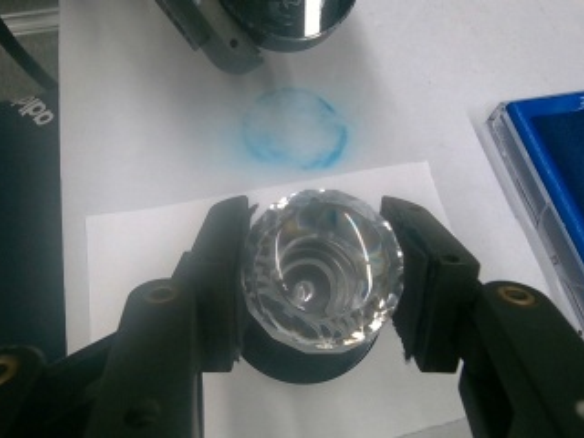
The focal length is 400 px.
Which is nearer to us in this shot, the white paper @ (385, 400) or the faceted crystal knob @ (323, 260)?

The faceted crystal knob.

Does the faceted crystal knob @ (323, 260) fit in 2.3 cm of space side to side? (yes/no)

No.

